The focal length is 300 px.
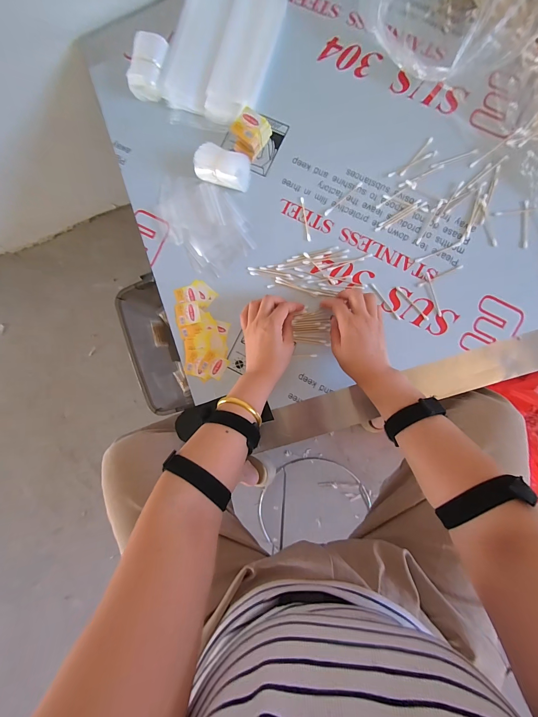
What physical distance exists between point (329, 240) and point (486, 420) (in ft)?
1.188

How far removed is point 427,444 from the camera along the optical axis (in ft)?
1.088

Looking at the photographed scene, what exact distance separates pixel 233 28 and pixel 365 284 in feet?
1.491

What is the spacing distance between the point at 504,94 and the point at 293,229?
0.354 metres

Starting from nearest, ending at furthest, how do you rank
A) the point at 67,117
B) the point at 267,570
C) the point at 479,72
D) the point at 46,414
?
the point at 267,570 < the point at 479,72 < the point at 67,117 < the point at 46,414

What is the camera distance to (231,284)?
49.8cm

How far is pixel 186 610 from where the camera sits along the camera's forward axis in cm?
21.6

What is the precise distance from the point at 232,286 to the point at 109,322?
0.676 m

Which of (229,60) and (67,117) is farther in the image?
(67,117)

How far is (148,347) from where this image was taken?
91.8 cm

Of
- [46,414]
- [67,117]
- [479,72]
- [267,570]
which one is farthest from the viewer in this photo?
[46,414]

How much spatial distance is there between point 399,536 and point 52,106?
1130 millimetres

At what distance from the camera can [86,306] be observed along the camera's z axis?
987mm

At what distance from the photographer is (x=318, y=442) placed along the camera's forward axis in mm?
937

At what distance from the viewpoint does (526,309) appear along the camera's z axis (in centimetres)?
46.5

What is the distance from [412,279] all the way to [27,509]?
4.534 ft

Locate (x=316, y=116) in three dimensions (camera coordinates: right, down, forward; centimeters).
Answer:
(7.7, -39.2, 47.8)

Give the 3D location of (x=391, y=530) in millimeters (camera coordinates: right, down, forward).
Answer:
(183, 257, 441)

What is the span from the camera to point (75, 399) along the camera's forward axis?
100.4 cm

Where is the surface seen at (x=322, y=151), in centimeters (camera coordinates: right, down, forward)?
(8.6, -33.6, 48.1)

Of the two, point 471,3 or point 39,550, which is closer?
point 471,3

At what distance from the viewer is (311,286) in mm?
487

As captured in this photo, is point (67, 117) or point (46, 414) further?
point (46, 414)
